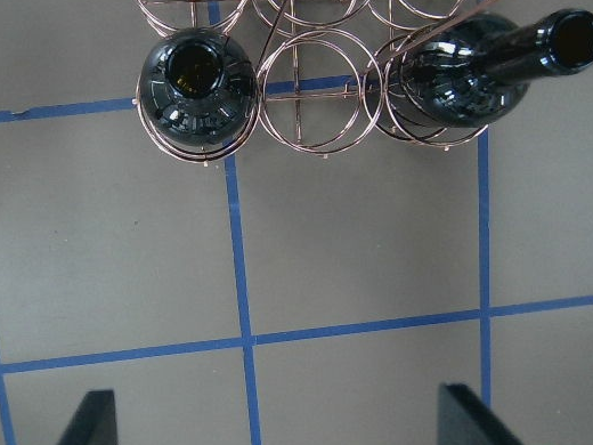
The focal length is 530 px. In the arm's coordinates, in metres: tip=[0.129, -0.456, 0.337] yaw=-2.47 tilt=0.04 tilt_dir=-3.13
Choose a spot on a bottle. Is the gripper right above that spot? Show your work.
Bottle: pixel (197, 83)
Where the gripper would land: (236, 222)
Gap right in the image ≈ -0.024 m
Gap up in the image ≈ 0.102 m
Image right, in the arm's axes = (cos(yaw), sin(yaw)) = (cos(-2.47), sin(-2.47)) = (-0.783, -0.622)
Image up, in the arm's axes = (-sin(yaw), cos(yaw)) = (0.622, -0.783)
Move = gap right × image right + gap up × image up = -0.024 × (-0.783, -0.622) + 0.102 × (0.622, -0.783) = (0.082, -0.065) m
Target = tip + move = (0.129, -0.456) + (0.082, -0.065) = (0.211, -0.521) m
Distance to move = √(0.082² + (-0.065)²) = 0.105 m
Lined up (within 0.02 m)? 0.105 ≥ 0.02, so no
